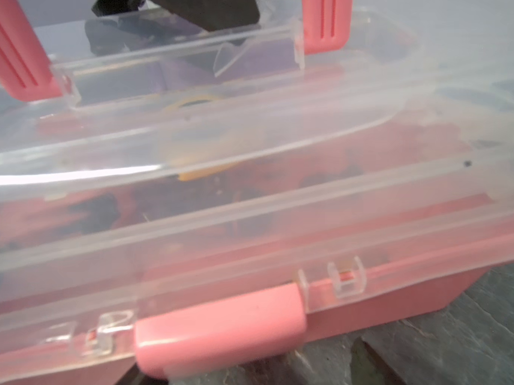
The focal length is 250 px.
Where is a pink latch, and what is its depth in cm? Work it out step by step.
Pixel: (226, 332)
Edges: (135, 354), (305, 313)
Size in the image = √((305 - 135)² + (354 - 313)²) = 175 px
Actual size ≈ 4.7 cm
Distance from the camera = focal length · actual size / size in the image = 250 · 4.7 / 175 = 6.7 cm
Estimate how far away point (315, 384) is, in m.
0.128
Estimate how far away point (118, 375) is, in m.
0.109
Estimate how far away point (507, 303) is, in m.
0.141
